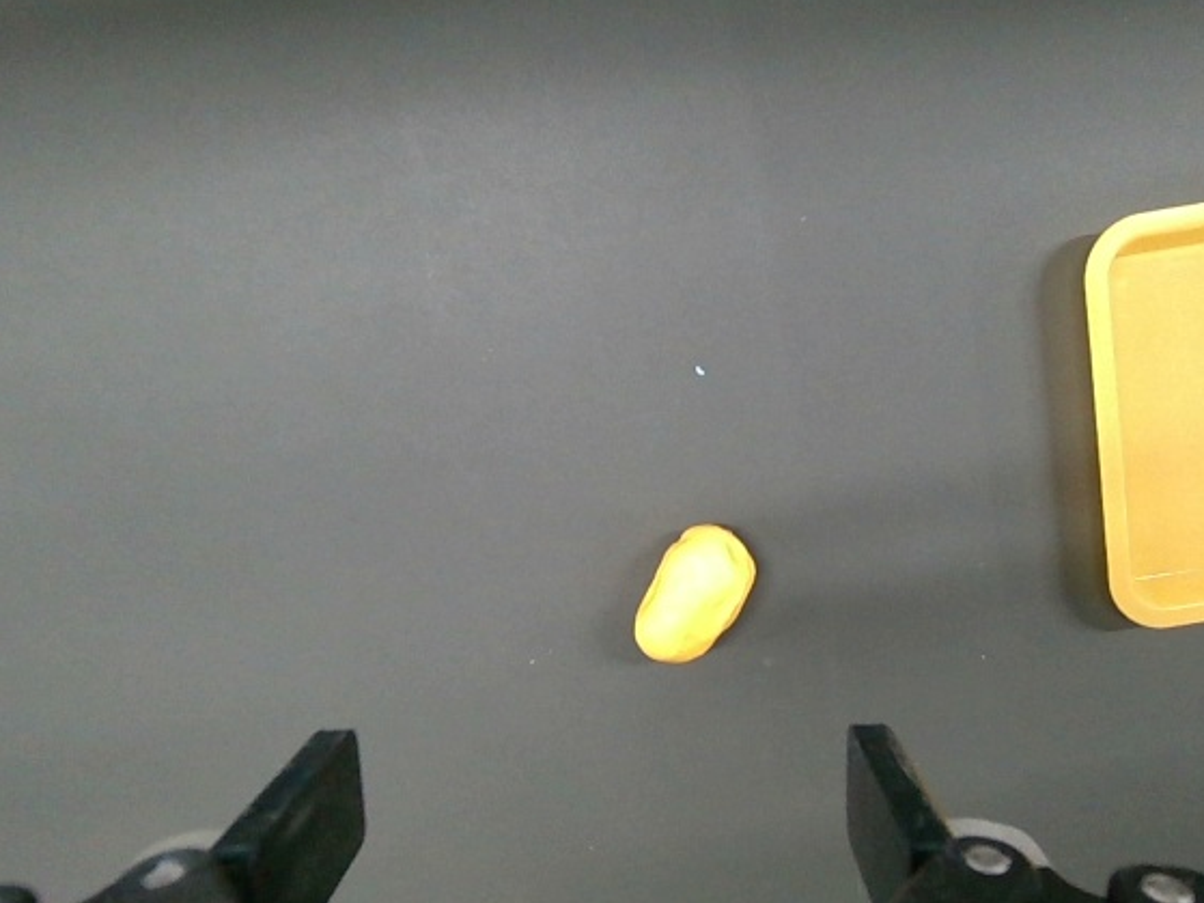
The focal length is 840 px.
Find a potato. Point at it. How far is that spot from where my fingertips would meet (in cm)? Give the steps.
Where the fingertips would meet: at (606, 782), depth: about 16.4 cm
Potato: at (694, 595), depth: about 50.5 cm
Ahead = object depth - fingertip depth = 50.5 - 16.4 = 34.1 cm
Right of the fingertips: about 3.2 cm
Down from the fingertips: about 1.6 cm
Total distance = sqrt(ahead^2 + right^2 + down^2) = sqrt(34.1^2 + 3.2^2 + 1.6^2) = 34.3 cm
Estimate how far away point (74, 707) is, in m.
0.569
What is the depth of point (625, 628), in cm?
56.4
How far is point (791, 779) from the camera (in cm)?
58.0
